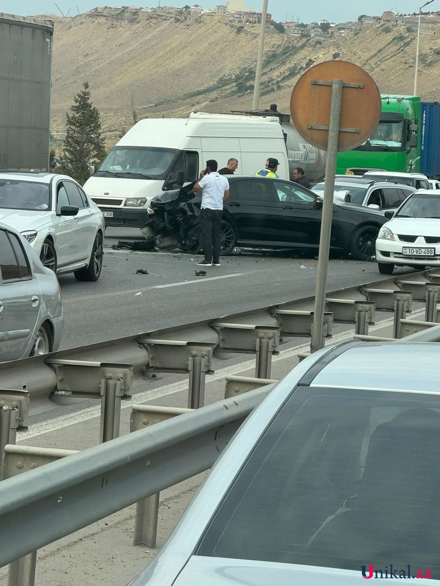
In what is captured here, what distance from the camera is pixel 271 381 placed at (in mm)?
5191

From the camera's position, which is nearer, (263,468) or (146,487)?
(263,468)

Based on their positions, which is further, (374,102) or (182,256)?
(182,256)

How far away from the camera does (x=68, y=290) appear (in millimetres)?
14914

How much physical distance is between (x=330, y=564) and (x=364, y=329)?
629 cm

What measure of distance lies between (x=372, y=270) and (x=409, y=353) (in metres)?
16.6

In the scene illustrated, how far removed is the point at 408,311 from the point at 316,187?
52.8 feet

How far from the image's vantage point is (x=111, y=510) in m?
3.63

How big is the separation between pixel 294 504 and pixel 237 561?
29 cm

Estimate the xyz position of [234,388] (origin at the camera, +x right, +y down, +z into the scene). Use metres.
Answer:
(0.08, 0.50, 5.37)

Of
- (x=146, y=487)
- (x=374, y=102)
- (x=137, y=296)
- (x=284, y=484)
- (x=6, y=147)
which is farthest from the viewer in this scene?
(x=6, y=147)

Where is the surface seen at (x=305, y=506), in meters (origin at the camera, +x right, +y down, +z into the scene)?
(0.21, 0.52, 2.50)

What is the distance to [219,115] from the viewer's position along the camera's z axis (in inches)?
1073

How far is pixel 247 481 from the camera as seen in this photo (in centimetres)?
253

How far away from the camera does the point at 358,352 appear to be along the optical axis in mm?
3244

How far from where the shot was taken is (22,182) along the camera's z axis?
48.9 feet

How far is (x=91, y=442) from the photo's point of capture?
6371 mm

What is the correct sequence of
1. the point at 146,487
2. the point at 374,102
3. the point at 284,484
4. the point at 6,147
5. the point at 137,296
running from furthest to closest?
1. the point at 6,147
2. the point at 137,296
3. the point at 374,102
4. the point at 146,487
5. the point at 284,484

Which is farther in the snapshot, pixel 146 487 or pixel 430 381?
pixel 146 487

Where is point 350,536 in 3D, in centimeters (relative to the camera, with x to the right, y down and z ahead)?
(30, 57, 238)

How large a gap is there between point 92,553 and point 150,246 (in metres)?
17.1

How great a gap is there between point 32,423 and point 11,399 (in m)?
2.49

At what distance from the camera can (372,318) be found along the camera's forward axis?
8695 millimetres
